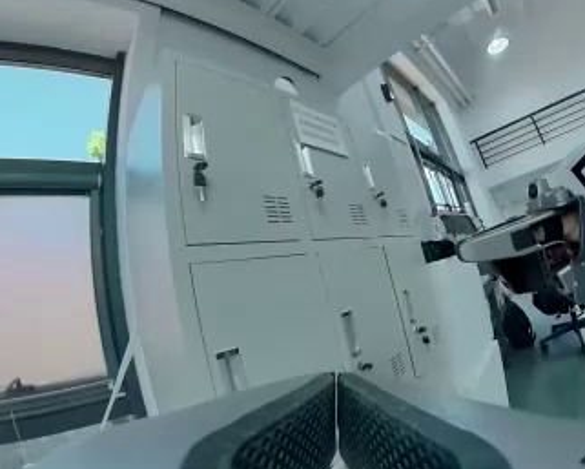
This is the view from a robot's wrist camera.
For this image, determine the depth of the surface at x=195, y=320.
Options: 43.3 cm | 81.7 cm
43.3 cm
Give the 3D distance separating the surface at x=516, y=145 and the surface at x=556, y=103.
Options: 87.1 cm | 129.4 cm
129.4 cm
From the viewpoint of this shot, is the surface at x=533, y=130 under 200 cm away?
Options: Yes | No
No
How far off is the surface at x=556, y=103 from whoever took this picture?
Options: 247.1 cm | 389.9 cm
389.9 cm
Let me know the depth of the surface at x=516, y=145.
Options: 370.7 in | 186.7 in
186.7 in
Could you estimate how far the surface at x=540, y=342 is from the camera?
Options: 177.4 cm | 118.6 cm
177.4 cm
